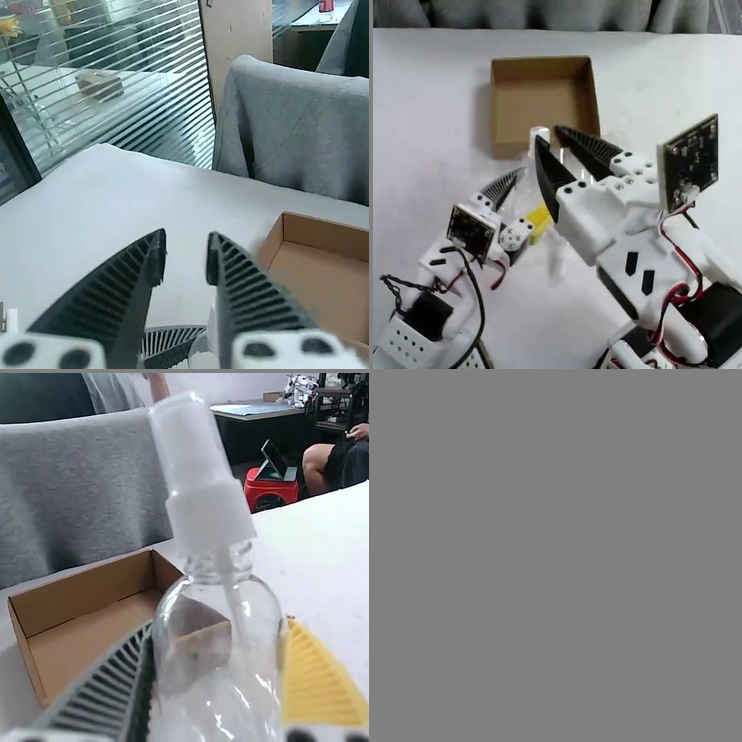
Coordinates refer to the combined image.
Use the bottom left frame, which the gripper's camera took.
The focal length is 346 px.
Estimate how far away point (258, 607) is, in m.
0.104
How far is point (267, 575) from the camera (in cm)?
44.3
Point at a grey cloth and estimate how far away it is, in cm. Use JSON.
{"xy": [49, 488], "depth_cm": 43.8}
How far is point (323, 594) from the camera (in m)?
0.398
